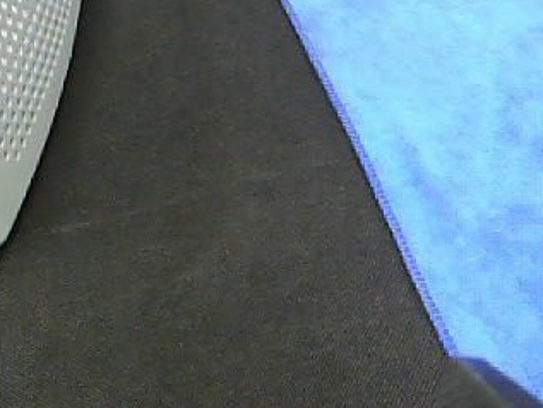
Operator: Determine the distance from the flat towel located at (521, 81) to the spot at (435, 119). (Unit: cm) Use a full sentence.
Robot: Measured in 3D, the distance from the flat towel located at (521, 81) to the spot at (435, 119) is 6.1 cm.
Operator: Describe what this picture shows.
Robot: A bright blue cloth with a stitched edge lies on a dark fabric surface, with part of a pale grey object full of small holes at the left edge.
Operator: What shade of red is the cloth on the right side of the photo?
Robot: It's not red; it's blue.
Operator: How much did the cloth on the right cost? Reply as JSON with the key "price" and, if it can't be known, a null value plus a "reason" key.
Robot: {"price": null, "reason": "The price can't be told from the photo."}
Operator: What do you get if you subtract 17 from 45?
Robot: 28
